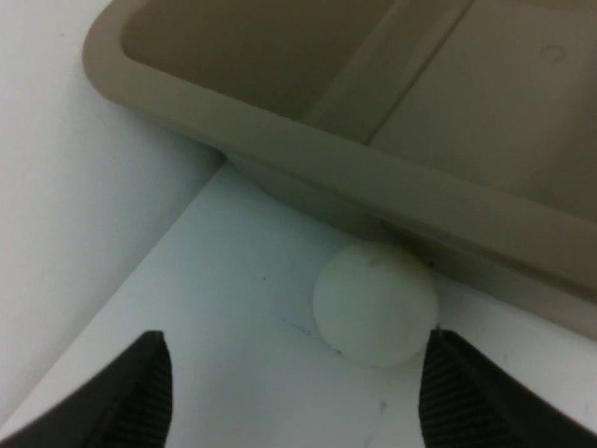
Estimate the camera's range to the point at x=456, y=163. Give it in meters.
About 0.243m.
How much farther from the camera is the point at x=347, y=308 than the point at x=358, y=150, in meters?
About 0.072m.
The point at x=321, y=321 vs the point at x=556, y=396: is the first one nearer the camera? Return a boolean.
False
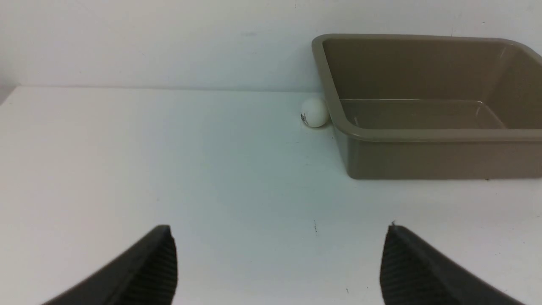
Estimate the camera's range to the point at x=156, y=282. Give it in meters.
About 0.098m.
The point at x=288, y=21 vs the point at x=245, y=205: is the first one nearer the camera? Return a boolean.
False
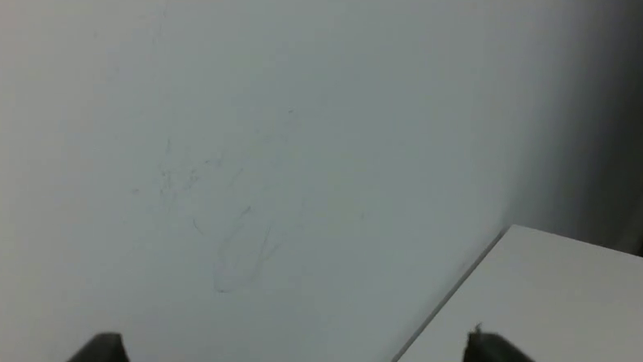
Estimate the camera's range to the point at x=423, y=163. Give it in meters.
About 0.579m.
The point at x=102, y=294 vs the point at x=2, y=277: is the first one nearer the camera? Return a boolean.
False
